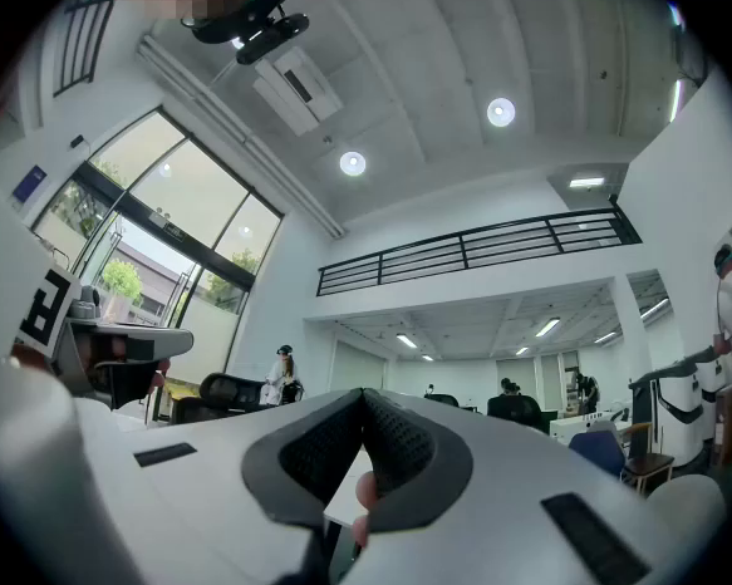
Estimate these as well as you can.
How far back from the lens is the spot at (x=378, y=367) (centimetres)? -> It's roughly 644.1 cm from the lens.
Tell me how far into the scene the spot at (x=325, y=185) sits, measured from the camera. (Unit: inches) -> 185.6 in or so.
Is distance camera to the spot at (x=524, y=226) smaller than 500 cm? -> yes
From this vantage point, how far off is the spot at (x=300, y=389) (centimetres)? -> Maybe 214.0 cm.
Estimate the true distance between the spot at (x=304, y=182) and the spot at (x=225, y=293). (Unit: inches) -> About 122.8 in, straight-line.
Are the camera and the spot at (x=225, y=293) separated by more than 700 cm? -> no
